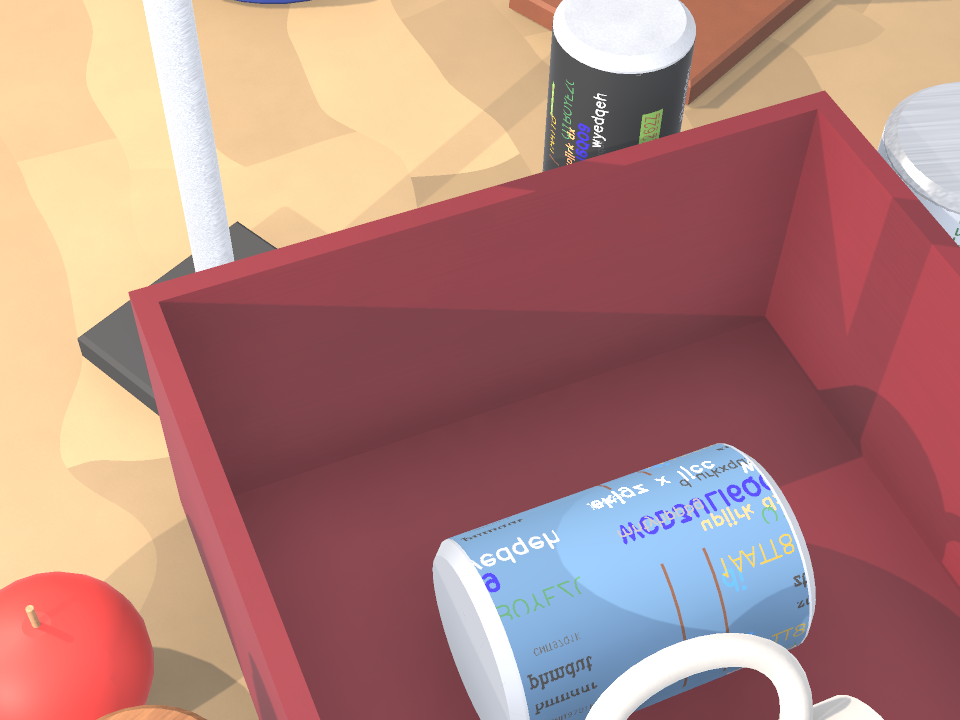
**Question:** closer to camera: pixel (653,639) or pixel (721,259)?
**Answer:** Going with pixel (653,639).

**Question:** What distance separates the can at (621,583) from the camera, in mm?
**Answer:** Its depth is about 464mm.

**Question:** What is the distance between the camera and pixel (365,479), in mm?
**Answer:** It's 573mm away.

